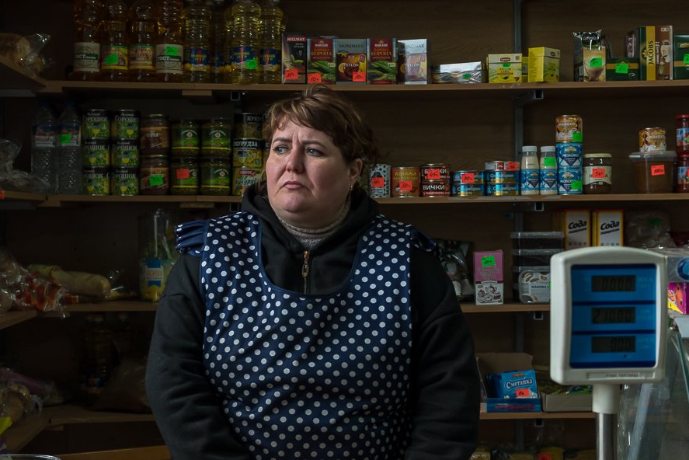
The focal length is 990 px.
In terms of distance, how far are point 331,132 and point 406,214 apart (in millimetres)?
1867

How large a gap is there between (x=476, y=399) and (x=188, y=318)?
2.05 feet

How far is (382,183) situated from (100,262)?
119 cm

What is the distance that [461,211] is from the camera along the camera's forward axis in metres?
4.05

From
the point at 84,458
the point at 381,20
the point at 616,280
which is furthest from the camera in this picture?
the point at 381,20

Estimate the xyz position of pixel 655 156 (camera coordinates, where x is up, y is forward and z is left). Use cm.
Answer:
(27, 377, -115)

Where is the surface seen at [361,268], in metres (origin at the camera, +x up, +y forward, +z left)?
(-0.08, 2.08, -0.03)

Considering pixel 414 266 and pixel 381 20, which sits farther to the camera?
pixel 381 20

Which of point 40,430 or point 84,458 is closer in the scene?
point 84,458

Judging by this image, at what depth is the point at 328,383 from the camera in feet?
6.51

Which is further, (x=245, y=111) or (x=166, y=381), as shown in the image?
(x=245, y=111)

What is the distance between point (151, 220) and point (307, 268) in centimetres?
188

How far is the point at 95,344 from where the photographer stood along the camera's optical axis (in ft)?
12.5

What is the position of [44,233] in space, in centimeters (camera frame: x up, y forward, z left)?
(-1, 391, 120)

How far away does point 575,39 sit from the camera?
12.5ft

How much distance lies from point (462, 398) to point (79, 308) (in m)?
1.89

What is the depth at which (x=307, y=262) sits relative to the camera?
6.99 feet

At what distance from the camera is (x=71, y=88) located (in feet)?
11.6

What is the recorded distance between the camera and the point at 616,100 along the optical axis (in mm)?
4046

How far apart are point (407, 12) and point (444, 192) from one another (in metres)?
0.79

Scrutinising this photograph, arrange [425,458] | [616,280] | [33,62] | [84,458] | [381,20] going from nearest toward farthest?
[616,280], [425,458], [84,458], [33,62], [381,20]

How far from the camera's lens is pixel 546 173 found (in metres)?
3.74

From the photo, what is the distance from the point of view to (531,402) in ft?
12.1
